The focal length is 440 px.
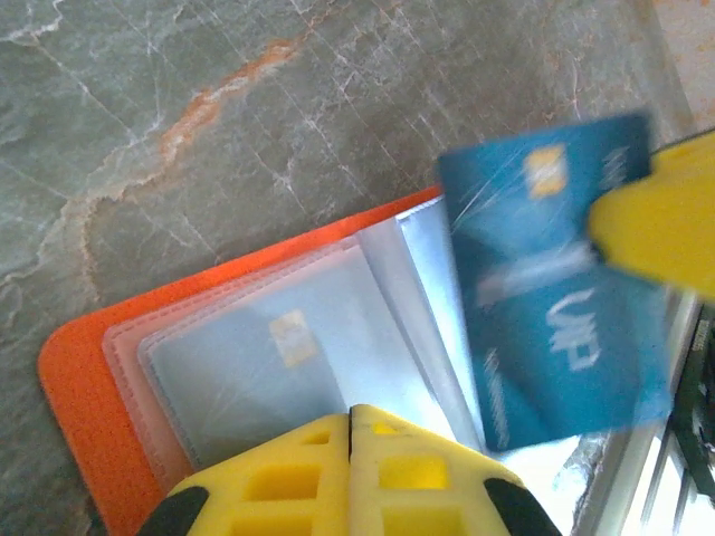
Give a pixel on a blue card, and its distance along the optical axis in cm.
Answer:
[559, 279], 11.4 cm

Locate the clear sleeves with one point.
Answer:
(385,302)

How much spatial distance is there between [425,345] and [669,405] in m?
0.069

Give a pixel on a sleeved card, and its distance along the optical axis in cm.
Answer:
(268, 357), 9.5 cm

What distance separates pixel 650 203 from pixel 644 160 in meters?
0.017

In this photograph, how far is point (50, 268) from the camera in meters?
0.076

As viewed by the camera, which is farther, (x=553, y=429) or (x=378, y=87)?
(x=378, y=87)

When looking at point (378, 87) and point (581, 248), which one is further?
point (378, 87)

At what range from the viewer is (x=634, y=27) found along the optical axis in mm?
385

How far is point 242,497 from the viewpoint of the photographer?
61mm

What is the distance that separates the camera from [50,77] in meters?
0.081

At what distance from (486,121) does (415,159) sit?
56 millimetres

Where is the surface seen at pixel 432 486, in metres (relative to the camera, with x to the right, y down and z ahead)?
(0.013, 0.036, 0.072)

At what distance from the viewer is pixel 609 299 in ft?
0.378

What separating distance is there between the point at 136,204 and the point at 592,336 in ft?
0.378

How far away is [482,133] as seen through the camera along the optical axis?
0.587 ft

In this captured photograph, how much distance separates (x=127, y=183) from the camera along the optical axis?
0.087 metres

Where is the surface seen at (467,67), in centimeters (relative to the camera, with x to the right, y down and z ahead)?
(4.8, -8.4, 18.2)

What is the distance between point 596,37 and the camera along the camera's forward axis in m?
0.307

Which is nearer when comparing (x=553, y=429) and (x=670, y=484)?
(x=553, y=429)
